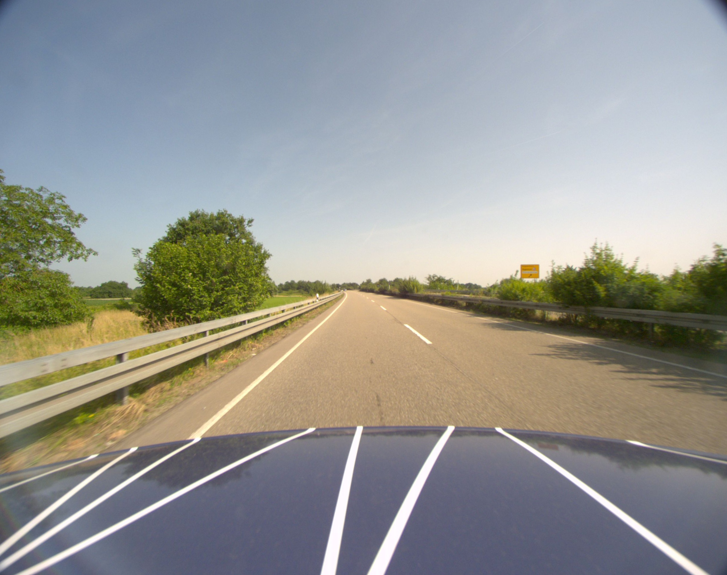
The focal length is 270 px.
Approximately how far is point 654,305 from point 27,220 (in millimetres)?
37386

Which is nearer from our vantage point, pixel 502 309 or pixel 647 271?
pixel 647 271

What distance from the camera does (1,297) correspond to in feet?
69.7

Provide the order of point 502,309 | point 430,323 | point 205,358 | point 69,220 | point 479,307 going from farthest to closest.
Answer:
1. point 69,220
2. point 479,307
3. point 502,309
4. point 430,323
5. point 205,358

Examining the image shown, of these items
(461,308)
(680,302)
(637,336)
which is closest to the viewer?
(680,302)

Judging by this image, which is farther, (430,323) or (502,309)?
(502,309)

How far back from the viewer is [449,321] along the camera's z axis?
12.6 m

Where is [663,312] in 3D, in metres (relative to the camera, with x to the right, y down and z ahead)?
(7.21, 0.62, 6.62)

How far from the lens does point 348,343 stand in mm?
8197

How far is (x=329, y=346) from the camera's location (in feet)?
26.4

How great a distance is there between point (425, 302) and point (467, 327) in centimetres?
1821

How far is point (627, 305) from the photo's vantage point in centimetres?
727

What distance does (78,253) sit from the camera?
24447mm

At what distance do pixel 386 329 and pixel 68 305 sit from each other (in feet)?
93.2

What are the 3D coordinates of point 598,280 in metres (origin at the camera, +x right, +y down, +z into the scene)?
(6.94, -0.20, 8.10)

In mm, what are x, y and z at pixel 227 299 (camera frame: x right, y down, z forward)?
(-5350, 480, 10489)

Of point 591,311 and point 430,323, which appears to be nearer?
point 591,311

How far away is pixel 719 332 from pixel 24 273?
3486cm

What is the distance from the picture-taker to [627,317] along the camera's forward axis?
7236 mm

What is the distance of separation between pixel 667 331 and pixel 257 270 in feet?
44.2

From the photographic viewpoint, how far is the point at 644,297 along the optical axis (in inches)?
275

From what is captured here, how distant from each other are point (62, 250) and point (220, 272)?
23.1 m

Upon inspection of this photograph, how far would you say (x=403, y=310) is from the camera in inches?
780
